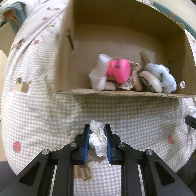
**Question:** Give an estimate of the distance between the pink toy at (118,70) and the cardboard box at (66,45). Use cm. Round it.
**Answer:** About 9cm.

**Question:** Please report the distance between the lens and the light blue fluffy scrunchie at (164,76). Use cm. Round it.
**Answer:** About 14cm.

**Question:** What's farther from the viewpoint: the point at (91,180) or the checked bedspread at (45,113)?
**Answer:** The checked bedspread at (45,113).

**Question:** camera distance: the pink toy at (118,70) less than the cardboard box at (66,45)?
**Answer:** No.

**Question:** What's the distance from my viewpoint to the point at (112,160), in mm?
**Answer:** About 62mm.

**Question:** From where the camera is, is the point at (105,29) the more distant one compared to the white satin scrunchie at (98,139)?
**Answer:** Yes.

